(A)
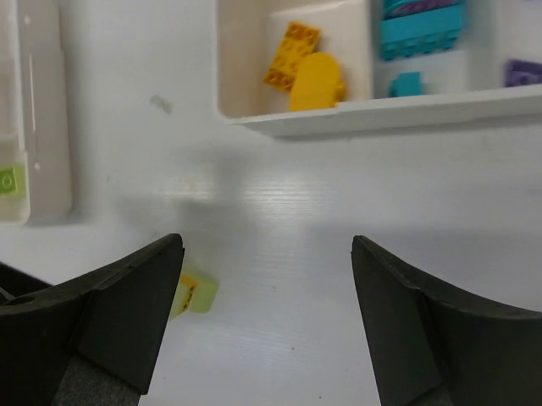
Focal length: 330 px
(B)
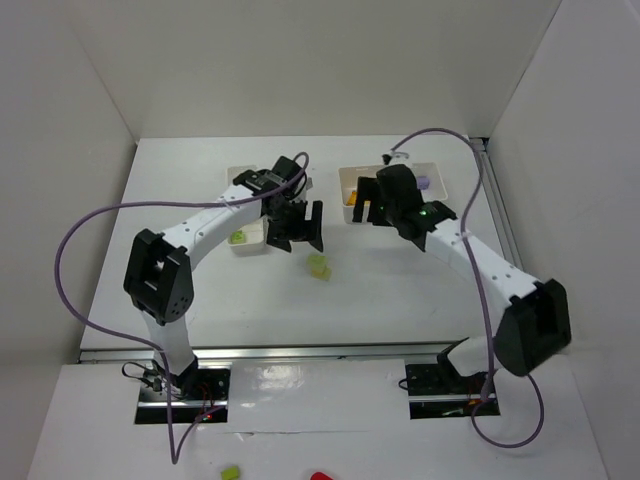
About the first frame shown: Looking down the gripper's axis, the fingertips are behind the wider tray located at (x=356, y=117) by five inches.
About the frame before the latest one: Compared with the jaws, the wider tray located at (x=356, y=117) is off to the right.
